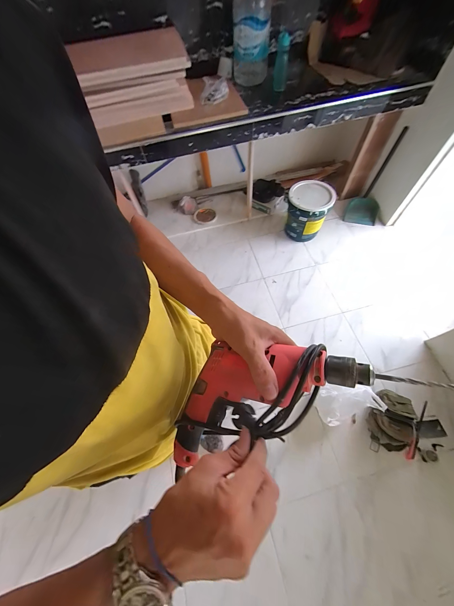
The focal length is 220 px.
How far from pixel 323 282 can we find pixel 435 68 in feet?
3.872

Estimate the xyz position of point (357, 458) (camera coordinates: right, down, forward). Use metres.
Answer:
(0.604, 0.721, 1.026)

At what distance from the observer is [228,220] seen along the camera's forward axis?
1.788 meters

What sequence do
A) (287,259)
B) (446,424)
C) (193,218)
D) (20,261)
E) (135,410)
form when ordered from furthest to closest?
(193,218) → (287,259) → (446,424) → (135,410) → (20,261)

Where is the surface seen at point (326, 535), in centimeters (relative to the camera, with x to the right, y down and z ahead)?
(40.7, 95.4, 90.9)

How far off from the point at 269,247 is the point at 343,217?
649mm

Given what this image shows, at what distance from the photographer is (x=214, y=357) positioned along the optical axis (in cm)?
31.9

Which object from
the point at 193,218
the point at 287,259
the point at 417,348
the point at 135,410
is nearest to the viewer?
the point at 135,410

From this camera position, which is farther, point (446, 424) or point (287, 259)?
point (287, 259)

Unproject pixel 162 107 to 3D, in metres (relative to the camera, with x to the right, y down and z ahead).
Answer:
(-0.347, -1.048, 1.189)

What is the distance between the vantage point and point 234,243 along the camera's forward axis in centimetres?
172.0

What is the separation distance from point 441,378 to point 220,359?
1.459 meters

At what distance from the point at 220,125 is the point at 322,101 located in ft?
1.779

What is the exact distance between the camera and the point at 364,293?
1427mm

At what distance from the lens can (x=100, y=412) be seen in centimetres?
21.3

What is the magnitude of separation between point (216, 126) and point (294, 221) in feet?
2.379

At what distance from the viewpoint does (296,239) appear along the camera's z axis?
64.18 inches

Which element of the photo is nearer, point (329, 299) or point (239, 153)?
point (329, 299)

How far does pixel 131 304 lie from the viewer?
206 millimetres

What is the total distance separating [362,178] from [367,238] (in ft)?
1.487

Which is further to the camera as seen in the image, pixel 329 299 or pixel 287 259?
pixel 287 259

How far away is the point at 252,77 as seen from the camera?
1.289 meters

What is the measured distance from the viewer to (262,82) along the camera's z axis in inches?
49.14
